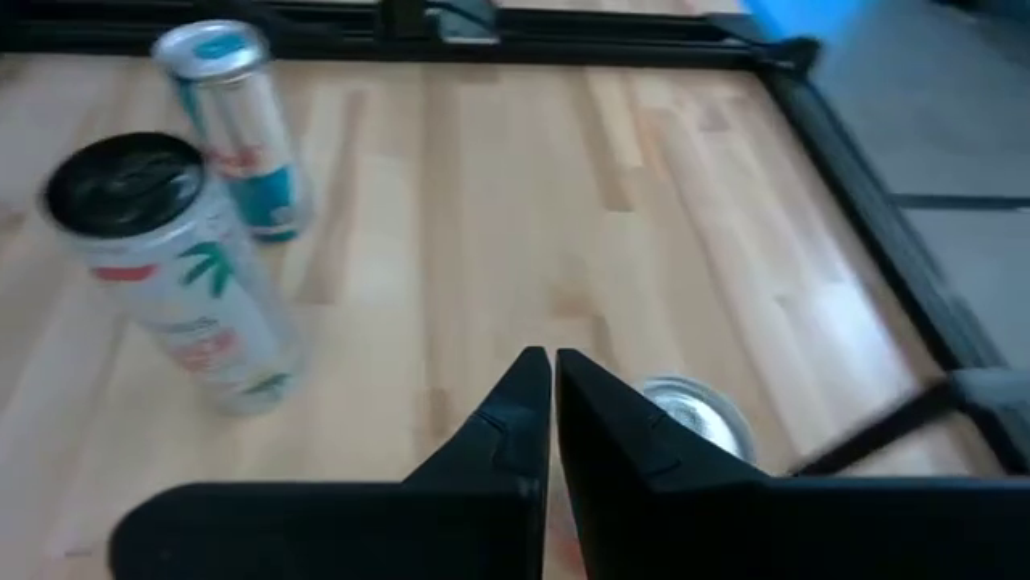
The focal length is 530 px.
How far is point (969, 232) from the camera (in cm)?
166.0
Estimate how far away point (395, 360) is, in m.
0.33
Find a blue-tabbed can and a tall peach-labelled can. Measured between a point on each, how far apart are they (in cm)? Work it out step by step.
Blue-tabbed can: pixel (213, 50), depth ~ 27.5 cm
Tall peach-labelled can: pixel (137, 208), depth ~ 18.5 cm
Difference in the image plane ~ 10.0 cm
Depth difference = 27.5 - 18.5 = 9.0 cm
Distance = sqrt(difference in the image plane**2 + depth difference**2) = sqrt(10.0**2 + 9.0**2) = 13.5 cm
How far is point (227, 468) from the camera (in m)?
0.28
